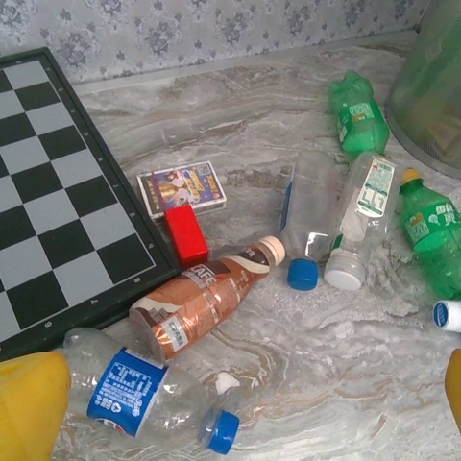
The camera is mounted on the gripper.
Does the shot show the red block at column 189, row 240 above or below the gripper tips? above
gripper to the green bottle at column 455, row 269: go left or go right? right
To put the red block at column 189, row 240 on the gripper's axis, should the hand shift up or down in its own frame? down
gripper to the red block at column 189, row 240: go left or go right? left
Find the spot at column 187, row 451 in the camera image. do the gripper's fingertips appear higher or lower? higher
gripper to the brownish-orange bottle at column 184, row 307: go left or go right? left
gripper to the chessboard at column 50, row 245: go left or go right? left
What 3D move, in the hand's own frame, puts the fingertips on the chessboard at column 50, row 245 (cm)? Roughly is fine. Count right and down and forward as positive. -19, 9, 23
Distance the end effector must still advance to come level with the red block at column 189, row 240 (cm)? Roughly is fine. 27
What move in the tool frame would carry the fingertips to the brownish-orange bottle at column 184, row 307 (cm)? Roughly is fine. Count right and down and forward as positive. -6, 12, 19
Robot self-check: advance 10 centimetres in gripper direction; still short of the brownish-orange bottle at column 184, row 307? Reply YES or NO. YES
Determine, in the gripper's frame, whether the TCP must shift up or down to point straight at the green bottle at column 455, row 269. down
